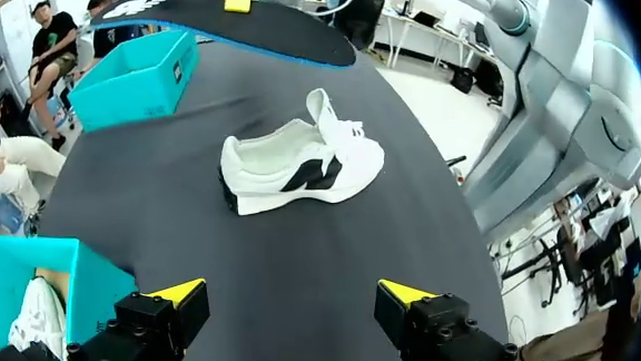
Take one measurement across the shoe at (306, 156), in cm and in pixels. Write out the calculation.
True size ≈ 25.1 cm
Edges: (227, 201), (361, 127)
Size in pixels = √((361 − 227)² + (201 − 127)²) = 153 px
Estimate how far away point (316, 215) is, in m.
0.379
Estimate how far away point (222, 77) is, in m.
0.616
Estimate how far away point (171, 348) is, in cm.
6.2
